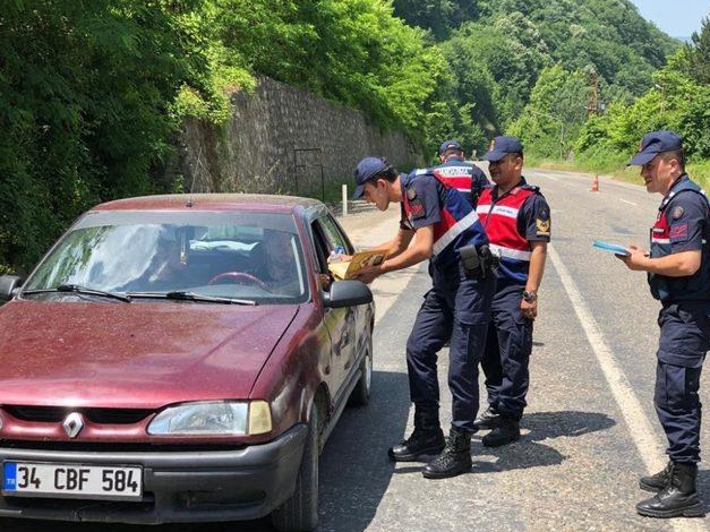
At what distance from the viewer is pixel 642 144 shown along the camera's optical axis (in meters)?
4.24

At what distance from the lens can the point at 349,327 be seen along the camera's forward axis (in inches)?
195

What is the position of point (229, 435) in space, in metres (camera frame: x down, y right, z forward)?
(0.65, -0.48, 3.19)

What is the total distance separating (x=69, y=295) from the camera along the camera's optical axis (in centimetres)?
431

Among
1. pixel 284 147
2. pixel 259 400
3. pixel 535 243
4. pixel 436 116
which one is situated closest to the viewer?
pixel 259 400

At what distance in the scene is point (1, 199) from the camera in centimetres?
828

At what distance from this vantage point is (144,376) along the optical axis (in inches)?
129

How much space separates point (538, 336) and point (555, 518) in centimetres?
428

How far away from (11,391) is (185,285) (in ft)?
4.19

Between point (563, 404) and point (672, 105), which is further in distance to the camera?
point (672, 105)

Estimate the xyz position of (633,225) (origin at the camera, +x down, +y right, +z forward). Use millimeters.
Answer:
(-943, 6538, 19495)

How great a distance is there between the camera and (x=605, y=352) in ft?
24.1

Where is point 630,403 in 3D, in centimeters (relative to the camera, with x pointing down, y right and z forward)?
(96, 192, 580)

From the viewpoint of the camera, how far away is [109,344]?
3.58 m

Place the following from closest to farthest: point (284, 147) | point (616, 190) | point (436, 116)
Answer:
1. point (284, 147)
2. point (616, 190)
3. point (436, 116)

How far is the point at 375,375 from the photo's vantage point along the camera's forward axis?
6.65 metres

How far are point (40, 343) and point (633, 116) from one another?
62.0 m

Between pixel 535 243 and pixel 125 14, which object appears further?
pixel 125 14

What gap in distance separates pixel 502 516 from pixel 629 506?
67 cm

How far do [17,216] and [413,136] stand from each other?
2139 inches

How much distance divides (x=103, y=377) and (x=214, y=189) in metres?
14.2

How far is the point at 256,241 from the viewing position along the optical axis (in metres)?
4.65

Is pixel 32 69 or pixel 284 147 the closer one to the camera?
pixel 32 69
